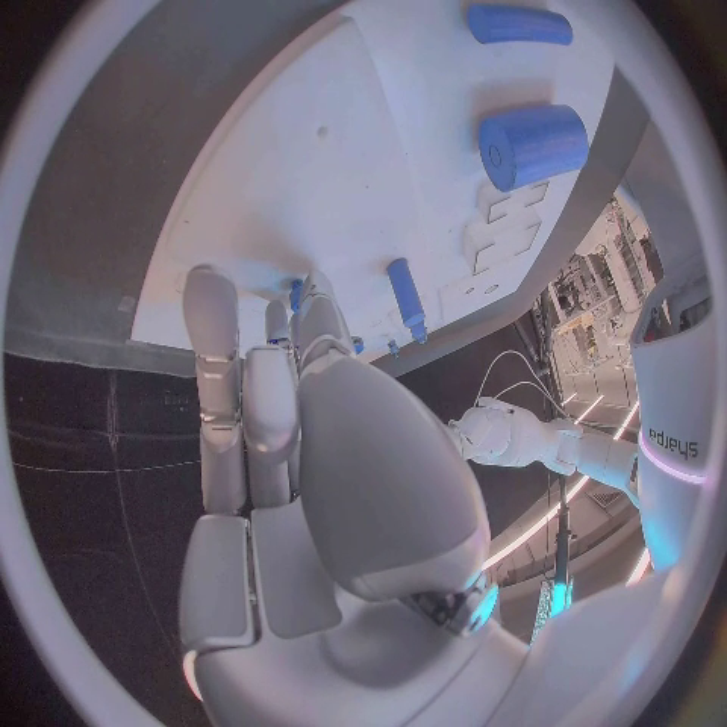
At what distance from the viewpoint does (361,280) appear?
17.1cm

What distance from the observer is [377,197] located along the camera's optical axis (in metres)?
0.104

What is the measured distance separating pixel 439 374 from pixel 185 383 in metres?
0.970

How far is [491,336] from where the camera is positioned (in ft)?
2.286

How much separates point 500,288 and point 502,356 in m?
0.524

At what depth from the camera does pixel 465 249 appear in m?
0.159

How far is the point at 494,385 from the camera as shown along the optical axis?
0.691 meters

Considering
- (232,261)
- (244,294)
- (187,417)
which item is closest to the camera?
(232,261)

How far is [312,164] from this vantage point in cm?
7.7

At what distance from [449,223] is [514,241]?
0.070m

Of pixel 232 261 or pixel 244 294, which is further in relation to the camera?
pixel 244 294

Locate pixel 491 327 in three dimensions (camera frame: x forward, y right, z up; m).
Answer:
(0.583, 0.441, 0.091)

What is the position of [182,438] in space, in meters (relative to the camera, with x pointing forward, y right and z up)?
(0.538, -0.600, -0.210)

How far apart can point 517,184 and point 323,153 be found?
0.313 ft

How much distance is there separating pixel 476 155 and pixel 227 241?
5.89 inches

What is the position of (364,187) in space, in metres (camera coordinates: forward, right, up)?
(0.096, 0.004, 0.076)

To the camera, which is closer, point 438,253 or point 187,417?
point 438,253

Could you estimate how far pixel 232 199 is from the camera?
0.247ft

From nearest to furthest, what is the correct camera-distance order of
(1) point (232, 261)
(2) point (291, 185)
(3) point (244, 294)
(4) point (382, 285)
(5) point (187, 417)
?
(2) point (291, 185) < (1) point (232, 261) < (3) point (244, 294) < (4) point (382, 285) < (5) point (187, 417)

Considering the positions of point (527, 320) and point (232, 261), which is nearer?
point (232, 261)

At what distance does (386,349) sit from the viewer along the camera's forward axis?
0.390 m

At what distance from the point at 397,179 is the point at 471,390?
77.9cm

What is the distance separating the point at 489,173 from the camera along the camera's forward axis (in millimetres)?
83
